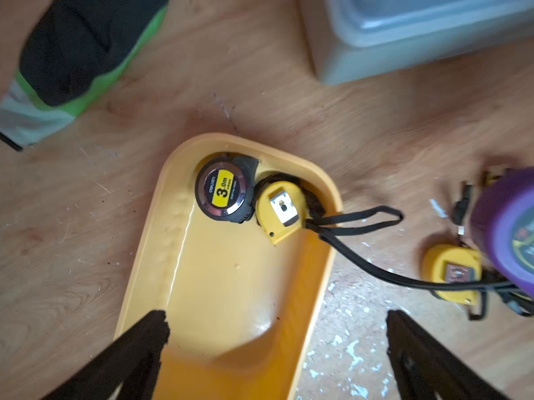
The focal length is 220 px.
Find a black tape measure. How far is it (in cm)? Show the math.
Position in the image: (226, 177)
Edges: (195, 185), (253, 190)
Size in pixels = √((253 − 195)² + (190 − 185)²) = 58 px
Real size ≈ 5.9 cm
Depth = focal length × real size / size in pixels = 220 × 5.9 / 58 = 22.4 cm
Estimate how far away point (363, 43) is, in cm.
17.3
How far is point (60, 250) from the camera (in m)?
0.254
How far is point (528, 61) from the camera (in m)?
0.282
